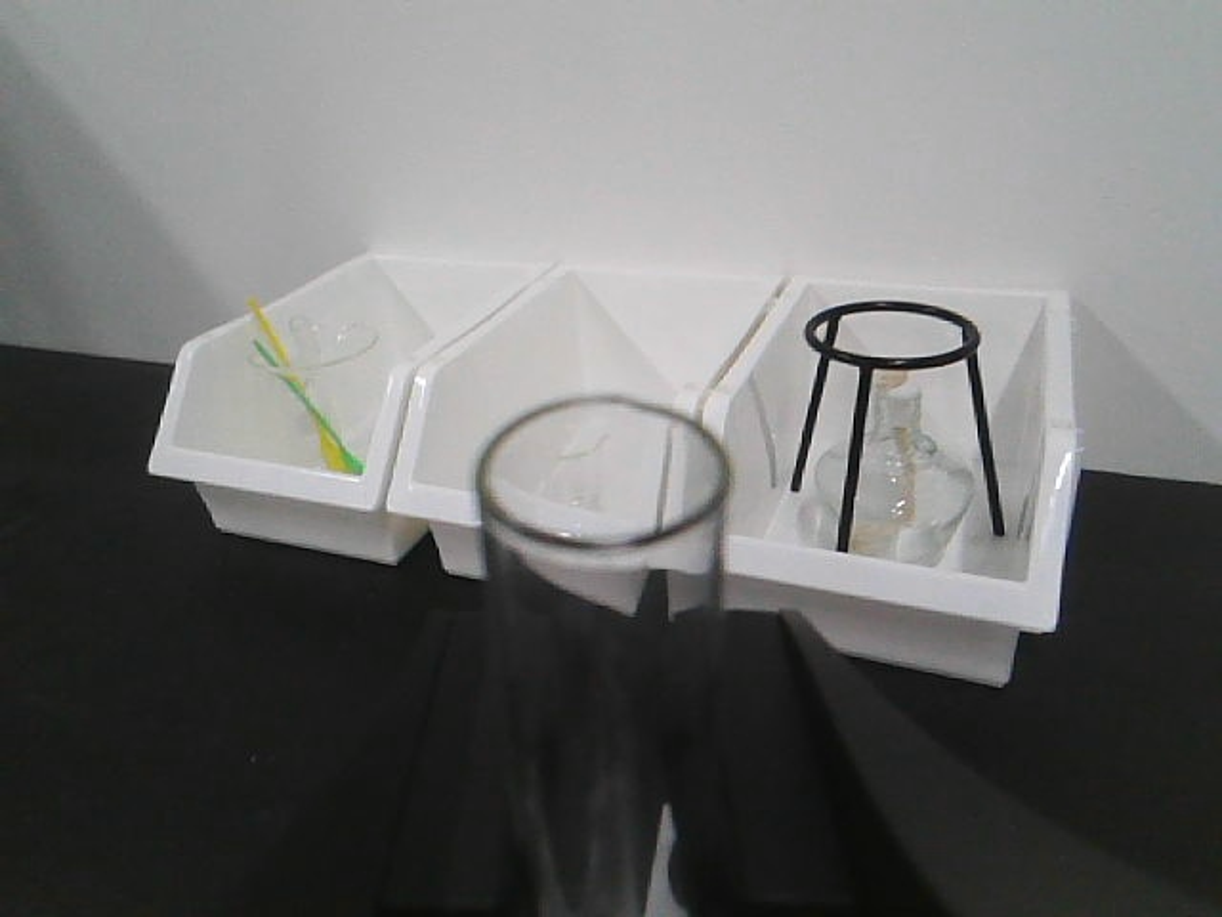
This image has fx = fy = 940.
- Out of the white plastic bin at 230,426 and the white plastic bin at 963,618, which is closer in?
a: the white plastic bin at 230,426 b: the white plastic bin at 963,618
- b
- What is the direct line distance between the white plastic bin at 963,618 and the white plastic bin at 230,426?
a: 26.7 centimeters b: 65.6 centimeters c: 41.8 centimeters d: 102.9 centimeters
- c
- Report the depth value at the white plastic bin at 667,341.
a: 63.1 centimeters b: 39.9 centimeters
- a
